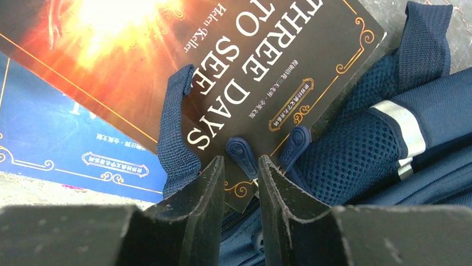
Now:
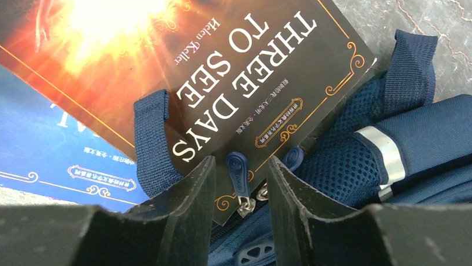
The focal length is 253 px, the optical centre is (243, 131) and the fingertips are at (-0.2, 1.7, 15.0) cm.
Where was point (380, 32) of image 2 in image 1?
[388, 9]
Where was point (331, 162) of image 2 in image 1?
[346, 138]
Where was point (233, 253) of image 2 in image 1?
[251, 236]
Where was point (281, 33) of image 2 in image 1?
[287, 13]
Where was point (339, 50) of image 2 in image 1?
[348, 27]
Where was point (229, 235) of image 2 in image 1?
[247, 219]
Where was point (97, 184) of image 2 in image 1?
[111, 170]
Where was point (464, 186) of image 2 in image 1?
out of view
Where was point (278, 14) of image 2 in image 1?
out of view
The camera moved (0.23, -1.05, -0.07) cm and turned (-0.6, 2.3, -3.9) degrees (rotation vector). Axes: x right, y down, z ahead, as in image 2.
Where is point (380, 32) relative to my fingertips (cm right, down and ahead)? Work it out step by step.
In image 1: (388, 9)
Lens distortion: small
Corrected for the turn = (388, 9) rotated by (0.6, -2.3, 3.9) degrees = (383, 18)
Parallax in y = 18 - 32 = -14 px
Pixels from centre = 18 - 131 = -113 px
Depth = (focal length * move down - pixels from centre * move ahead) / parallax = (253 * (-1.05) - (-113) * (-0.07)) / (-14) = (-265.65 - 7.91) / (-14) = -273.56 / (-14) = 19.5 cm
Right of the camera: about 10.6 cm
Down from the camera: about -7.8 cm
Offset = (right, down, depth) - fingertips = (10.6, -7.8, 19.5) - (-0.2, 1.7, 15.0) = (10.8, -9.5, 4.5) cm
Between the fingers? no
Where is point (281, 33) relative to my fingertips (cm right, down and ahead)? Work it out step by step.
In image 1: (287, 13)
Lens distortion: small
Corrected for the turn = (287, 13) rotated by (0.6, -2.3, 3.9) degrees = (285, 13)
Parallax in y = 13 - 33 = -20 px
Pixels from centre = 13 - 131 = -118 px
Depth = (focal length * move down - pixels from centre * move ahead) / parallax = (253 * (-1.05) - (-118) * (-0.07)) / (-20) = (-265.65 - 8.26) / (-20) = -273.91 / (-20) = 13.7 cm
Right of the camera = (x - centre x) * depth / focal length = (281 - 243) * 13.7 / 253 = 2.1 cm
Down from the camera = (y - centre y) * depth / focal length = (33 - 131) * 13.7 / 253 = -5.3 cm
Offset = (right, down, depth) - fingertips = (2.1, -5.3, 13.7) - (-0.2, 1.7, 15.0) = (2.3, -7.0, -1.3) cm
Between the fingers? no
